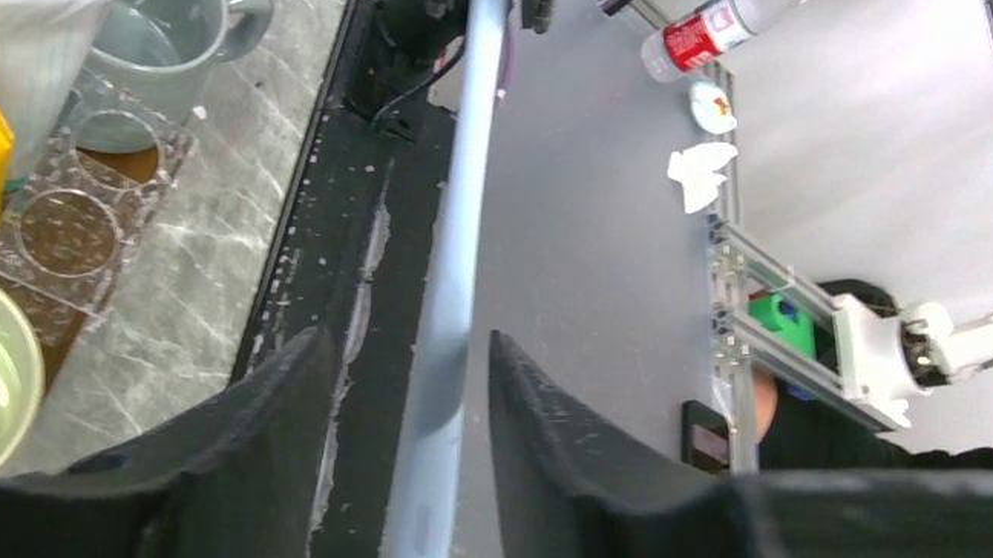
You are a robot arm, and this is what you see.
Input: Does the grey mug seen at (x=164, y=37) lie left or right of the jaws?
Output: left
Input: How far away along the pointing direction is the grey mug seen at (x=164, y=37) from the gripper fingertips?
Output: 27.7 cm
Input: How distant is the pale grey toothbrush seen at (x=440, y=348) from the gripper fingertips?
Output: 0.8 cm
